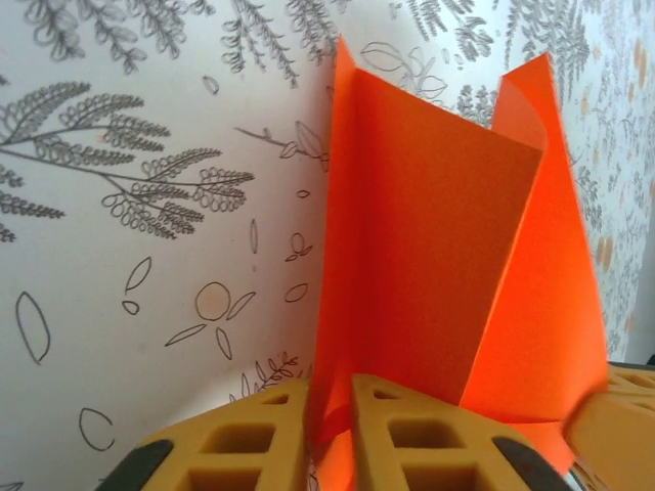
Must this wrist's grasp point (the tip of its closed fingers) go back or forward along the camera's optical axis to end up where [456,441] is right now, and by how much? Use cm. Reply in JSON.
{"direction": "back", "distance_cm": 2.8}

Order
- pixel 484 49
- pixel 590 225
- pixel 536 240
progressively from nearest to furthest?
pixel 536 240
pixel 484 49
pixel 590 225

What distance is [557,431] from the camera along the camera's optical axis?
4.30 inches

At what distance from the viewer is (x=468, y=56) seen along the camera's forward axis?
16.5 cm

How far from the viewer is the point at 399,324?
0.295 ft

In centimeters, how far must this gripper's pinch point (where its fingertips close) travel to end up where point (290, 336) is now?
2.5

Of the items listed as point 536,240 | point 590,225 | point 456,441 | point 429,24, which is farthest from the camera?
point 590,225

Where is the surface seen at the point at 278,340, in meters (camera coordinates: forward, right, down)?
(0.111, -0.012, 0.026)

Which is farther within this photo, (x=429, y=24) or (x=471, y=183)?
(x=429, y=24)

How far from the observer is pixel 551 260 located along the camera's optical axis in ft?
0.298

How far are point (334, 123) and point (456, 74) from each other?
8.5 centimetres

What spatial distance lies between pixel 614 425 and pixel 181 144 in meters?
0.128

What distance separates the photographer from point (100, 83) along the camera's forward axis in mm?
73

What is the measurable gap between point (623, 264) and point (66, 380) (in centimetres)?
58.0

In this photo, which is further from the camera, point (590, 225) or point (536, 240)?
point (590, 225)

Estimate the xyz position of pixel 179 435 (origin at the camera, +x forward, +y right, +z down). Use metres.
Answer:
(0.066, -0.024, 0.031)

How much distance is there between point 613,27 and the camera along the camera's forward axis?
0.321 m

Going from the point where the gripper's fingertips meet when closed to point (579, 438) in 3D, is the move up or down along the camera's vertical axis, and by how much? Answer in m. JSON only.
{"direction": "down", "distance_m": 0.017}

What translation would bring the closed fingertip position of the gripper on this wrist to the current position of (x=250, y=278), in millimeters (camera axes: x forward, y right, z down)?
(8, -20, -27)

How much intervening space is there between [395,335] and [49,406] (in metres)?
0.070

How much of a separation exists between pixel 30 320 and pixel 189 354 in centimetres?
3.3

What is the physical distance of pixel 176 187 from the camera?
8.6cm

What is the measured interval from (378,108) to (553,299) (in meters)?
0.061

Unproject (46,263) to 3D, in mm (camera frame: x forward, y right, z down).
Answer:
(71, -49, 3)

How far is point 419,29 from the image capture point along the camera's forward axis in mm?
139

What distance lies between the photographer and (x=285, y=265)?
4.30 inches
